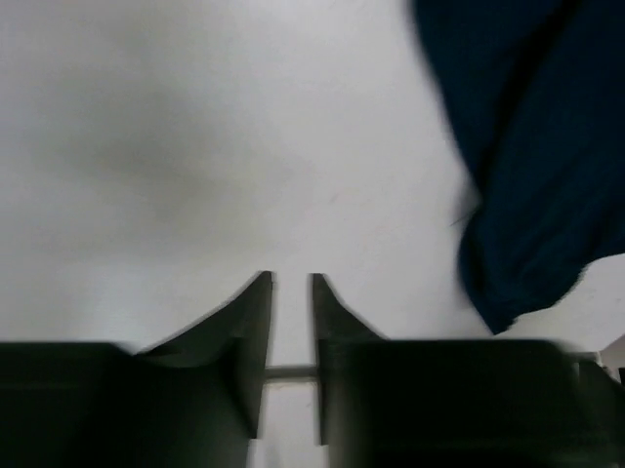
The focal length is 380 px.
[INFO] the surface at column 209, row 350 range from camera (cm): 7.4
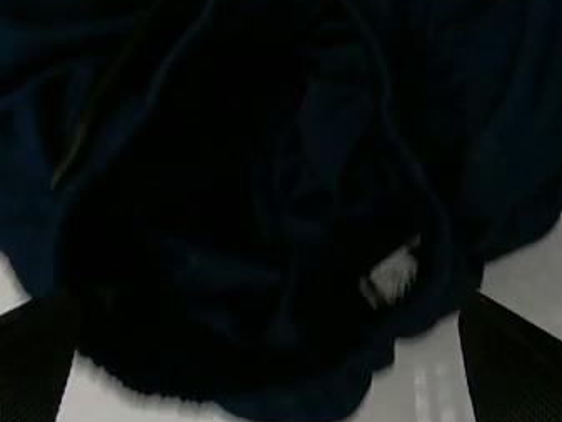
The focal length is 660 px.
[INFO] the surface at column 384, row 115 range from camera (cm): 21.6
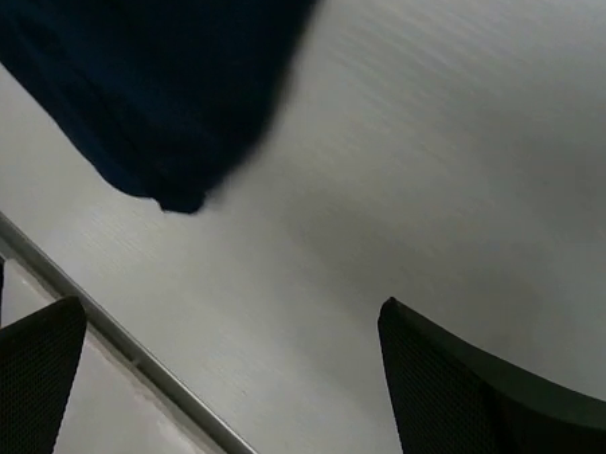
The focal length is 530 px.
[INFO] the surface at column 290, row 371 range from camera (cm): 25.5
